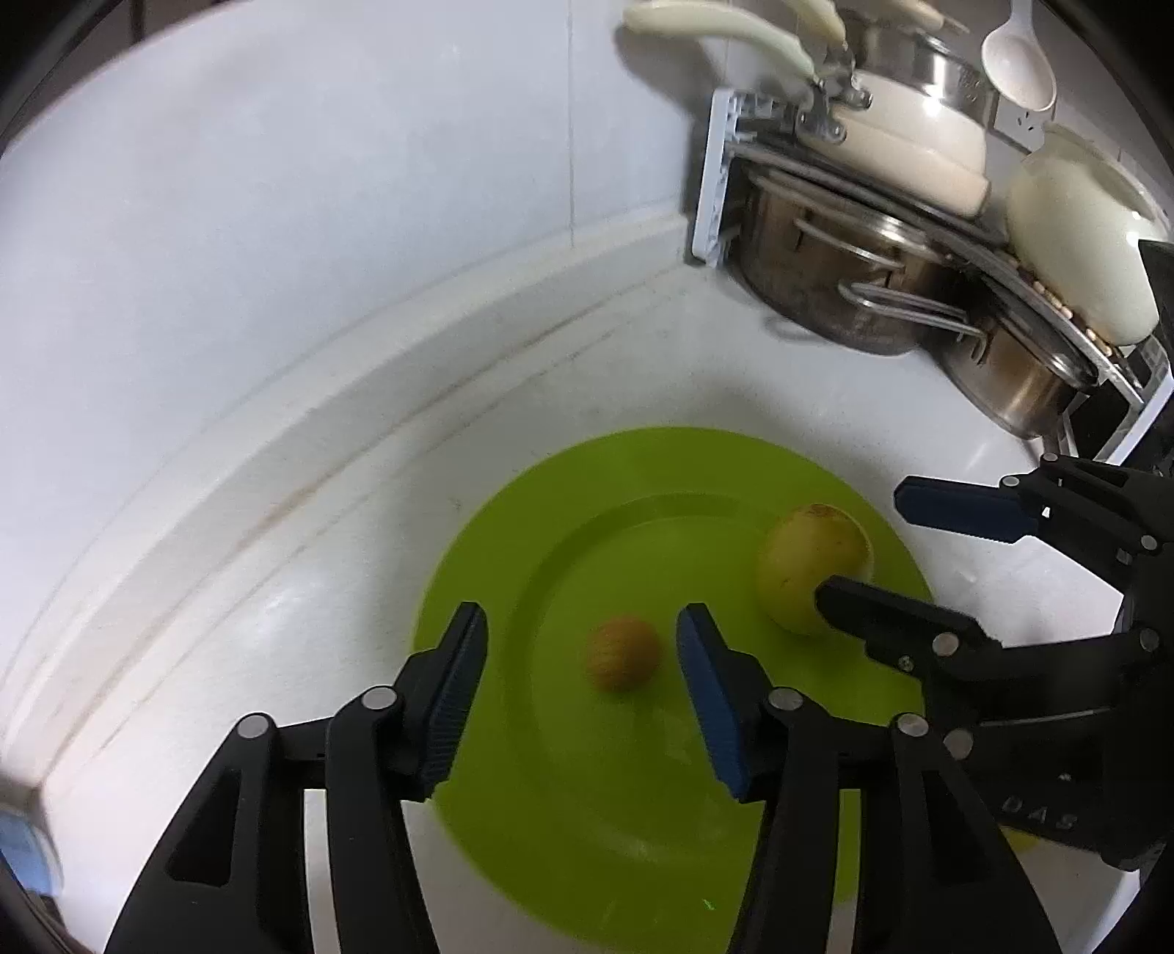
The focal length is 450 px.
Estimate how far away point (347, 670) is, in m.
0.164
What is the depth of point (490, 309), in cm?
24.7
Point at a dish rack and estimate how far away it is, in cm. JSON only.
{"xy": [713, 183], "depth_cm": 28.4}
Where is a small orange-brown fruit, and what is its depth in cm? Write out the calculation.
Location: (622, 652)
Edge pixels: (585, 667), (661, 642)
Size in the image = √((661 − 585)² + (667 − 642)²) = 80 px
Actual size ≈ 2.8 cm
Distance from the camera = focal length × actual size ÷ size in the image = 450 × 2.8 ÷ 80 = 15.8 cm
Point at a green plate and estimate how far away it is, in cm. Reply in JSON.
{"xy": [558, 808], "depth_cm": 12.8}
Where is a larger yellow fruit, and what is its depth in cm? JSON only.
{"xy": [811, 569], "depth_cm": 14.3}
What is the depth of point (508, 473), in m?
0.226
